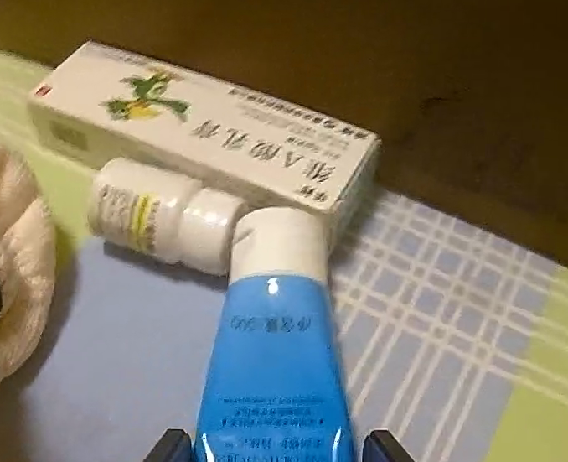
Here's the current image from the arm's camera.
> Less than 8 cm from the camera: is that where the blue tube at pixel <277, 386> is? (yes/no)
No.
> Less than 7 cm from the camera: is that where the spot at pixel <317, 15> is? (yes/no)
No.
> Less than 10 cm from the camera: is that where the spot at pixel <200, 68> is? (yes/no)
No.
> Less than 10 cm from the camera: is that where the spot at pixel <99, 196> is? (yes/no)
No.
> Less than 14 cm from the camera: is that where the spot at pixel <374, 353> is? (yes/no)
No.
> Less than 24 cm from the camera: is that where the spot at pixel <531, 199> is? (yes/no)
Yes.
